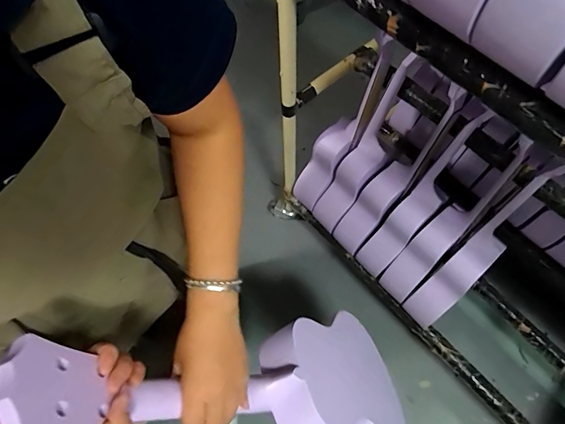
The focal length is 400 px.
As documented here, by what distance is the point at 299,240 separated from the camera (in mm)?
1285

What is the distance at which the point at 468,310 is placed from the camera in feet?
3.865

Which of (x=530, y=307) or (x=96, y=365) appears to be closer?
(x=96, y=365)

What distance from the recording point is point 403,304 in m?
0.947

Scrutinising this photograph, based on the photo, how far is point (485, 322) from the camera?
115.4 cm

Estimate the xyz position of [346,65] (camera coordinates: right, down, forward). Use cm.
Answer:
(13.9, -31.5, 82.7)

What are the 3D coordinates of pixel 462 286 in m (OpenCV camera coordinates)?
(0.375, 0.152, 0.822)

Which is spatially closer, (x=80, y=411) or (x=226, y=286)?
(x=80, y=411)

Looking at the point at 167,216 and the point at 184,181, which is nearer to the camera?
the point at 184,181

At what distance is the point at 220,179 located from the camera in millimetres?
368

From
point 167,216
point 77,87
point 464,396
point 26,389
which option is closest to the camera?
point 77,87

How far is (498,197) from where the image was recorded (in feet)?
2.435

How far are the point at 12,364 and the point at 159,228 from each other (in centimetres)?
22.7

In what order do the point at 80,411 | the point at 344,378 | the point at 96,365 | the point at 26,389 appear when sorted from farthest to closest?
the point at 344,378 → the point at 96,365 → the point at 80,411 → the point at 26,389

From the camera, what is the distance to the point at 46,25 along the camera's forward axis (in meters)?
0.162

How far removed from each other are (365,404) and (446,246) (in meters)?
0.398

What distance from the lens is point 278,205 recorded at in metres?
1.229

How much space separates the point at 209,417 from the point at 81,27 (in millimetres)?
366

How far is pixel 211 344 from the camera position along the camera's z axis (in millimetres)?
397

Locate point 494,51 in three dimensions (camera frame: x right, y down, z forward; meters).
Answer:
(0.198, -0.151, 0.354)

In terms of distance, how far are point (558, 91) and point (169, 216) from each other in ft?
1.376

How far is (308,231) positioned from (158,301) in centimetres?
72.9

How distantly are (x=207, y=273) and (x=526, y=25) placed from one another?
35.7 centimetres
